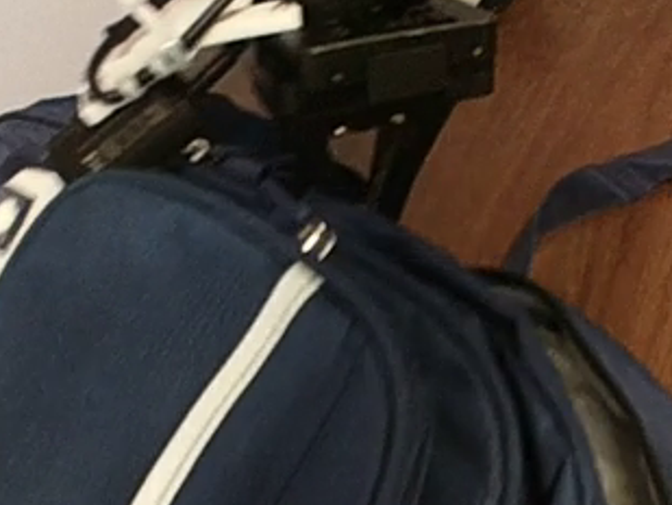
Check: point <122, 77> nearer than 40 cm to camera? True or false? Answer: True
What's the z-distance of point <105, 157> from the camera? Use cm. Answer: I'd estimate 22.6 cm.
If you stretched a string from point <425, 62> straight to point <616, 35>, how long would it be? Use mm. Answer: They're about 276 mm apart.
